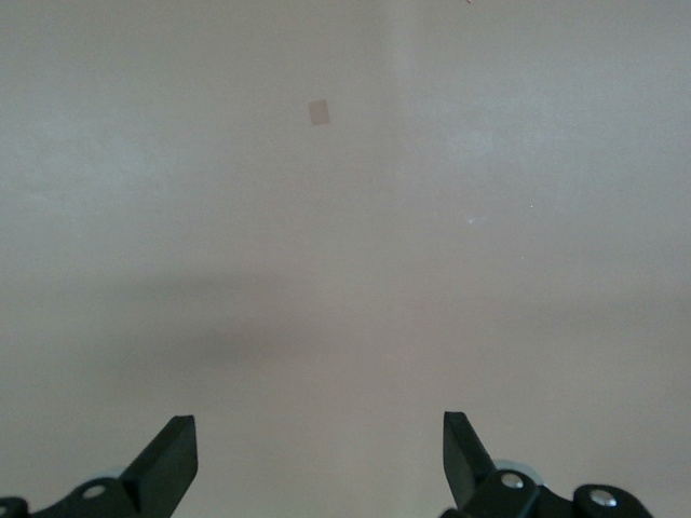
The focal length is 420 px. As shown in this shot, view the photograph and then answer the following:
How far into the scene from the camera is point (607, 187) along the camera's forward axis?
1.806ft

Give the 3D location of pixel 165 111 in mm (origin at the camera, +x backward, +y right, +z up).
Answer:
(-536, -236, 196)

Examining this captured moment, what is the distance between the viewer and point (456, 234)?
562mm

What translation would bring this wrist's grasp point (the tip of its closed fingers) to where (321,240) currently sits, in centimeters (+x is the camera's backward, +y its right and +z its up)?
(-40.0, -2.7, 9.4)

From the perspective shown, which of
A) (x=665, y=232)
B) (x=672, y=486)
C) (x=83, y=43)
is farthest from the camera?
(x=672, y=486)

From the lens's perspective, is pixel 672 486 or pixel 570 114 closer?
pixel 570 114

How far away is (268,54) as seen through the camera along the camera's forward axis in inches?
20.64

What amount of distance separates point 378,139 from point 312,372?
334 millimetres

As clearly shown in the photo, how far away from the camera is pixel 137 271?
57.3 cm

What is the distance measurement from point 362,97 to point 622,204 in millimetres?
373

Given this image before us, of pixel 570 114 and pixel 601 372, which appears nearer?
pixel 570 114

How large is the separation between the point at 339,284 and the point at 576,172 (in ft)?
1.138

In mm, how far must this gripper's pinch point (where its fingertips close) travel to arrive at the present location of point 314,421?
478

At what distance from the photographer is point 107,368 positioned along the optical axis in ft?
1.958

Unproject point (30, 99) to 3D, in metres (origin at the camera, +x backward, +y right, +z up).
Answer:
(-0.534, -0.409, 0.211)

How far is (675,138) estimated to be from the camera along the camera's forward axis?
539mm

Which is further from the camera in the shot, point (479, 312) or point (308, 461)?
point (308, 461)

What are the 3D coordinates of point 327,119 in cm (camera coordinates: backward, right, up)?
(-53.7, -2.7, 18.6)

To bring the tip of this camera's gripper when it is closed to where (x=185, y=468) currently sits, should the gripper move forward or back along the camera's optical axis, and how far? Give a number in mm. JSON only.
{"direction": "back", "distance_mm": 22}

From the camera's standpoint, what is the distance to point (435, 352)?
591mm

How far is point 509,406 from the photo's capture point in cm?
60.5

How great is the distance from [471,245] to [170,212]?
40.7cm

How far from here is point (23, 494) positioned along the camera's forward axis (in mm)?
630

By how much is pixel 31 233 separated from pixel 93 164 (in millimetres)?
131

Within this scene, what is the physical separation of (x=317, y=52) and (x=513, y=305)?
1.391 feet

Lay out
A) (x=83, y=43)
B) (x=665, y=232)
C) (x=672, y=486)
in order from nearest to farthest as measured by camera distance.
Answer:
(x=83, y=43) → (x=665, y=232) → (x=672, y=486)

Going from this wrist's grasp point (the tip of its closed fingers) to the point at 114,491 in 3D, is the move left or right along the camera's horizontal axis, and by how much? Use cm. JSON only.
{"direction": "left", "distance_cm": 4.9}
